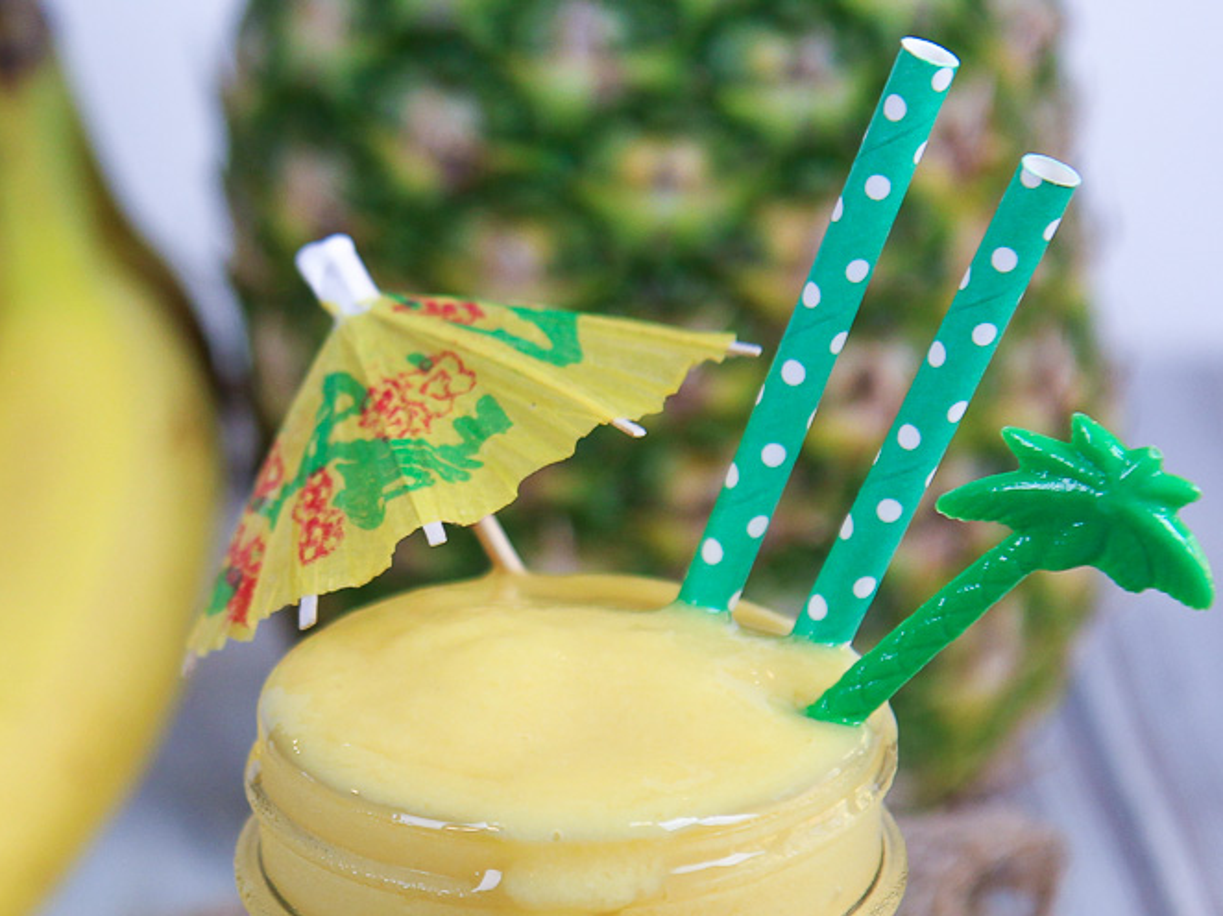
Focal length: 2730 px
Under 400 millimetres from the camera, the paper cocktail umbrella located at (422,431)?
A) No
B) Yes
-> B
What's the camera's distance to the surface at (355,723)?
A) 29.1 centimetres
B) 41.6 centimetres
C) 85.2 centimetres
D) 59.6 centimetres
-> A
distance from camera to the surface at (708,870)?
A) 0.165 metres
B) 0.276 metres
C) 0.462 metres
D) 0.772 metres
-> B
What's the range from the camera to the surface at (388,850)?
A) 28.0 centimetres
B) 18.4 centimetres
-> A
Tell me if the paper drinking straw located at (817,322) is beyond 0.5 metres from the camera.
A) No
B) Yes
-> A
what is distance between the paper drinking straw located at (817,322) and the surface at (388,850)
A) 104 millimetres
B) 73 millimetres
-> B
